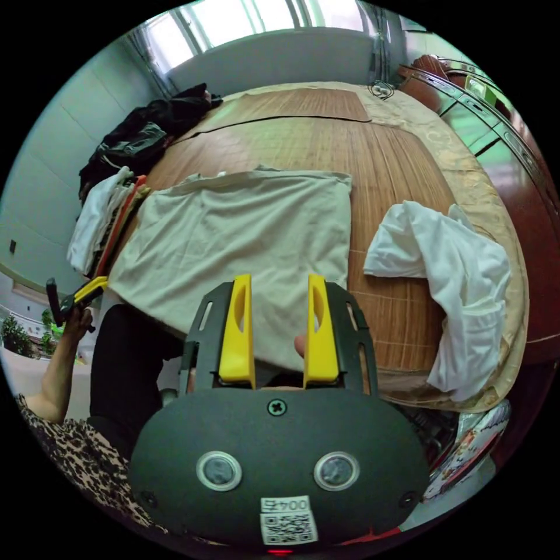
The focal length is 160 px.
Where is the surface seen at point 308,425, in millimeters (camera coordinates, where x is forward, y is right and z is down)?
(40, 9, 45)

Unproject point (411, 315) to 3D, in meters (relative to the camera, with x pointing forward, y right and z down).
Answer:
(0.211, 0.212, 0.051)

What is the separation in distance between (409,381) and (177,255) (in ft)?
1.73

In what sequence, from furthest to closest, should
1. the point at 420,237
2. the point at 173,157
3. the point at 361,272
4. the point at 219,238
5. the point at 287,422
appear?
the point at 173,157 > the point at 219,238 > the point at 361,272 > the point at 420,237 > the point at 287,422

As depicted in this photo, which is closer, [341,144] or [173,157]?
[341,144]

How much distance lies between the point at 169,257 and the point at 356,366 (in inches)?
16.09

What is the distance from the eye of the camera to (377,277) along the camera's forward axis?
9.55 inches

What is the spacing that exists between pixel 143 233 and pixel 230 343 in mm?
527

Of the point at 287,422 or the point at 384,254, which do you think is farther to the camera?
the point at 384,254

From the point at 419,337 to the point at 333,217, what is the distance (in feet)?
0.84

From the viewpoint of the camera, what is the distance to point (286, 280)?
0.856ft

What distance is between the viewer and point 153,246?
34.6 centimetres

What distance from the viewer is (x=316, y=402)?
4.5 cm

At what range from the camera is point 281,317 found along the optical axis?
247 millimetres

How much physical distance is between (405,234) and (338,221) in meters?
0.12

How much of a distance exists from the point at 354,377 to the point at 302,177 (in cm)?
38.3

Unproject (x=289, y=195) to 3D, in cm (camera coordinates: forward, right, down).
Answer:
(31.1, 1.7, -18.7)

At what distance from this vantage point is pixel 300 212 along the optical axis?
0.969ft

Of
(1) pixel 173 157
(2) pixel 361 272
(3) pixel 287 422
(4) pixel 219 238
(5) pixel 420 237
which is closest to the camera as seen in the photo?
(3) pixel 287 422

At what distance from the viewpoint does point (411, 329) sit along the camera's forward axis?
20.5cm

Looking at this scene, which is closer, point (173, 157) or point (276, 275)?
point (276, 275)

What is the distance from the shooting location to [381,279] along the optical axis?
0.788ft

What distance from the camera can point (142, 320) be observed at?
35.2 cm
